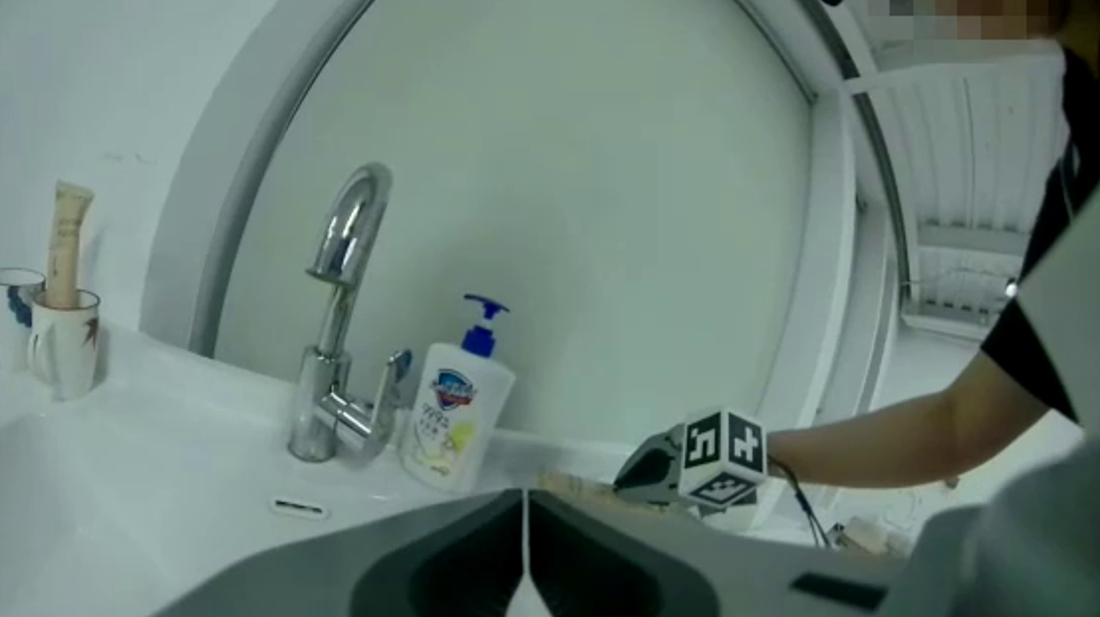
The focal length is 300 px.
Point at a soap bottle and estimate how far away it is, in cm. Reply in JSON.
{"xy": [453, 415], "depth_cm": 27.2}
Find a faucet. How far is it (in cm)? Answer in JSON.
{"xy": [342, 316], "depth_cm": 23.1}
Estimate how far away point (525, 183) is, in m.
0.482
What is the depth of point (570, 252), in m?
0.541
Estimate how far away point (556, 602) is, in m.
0.082
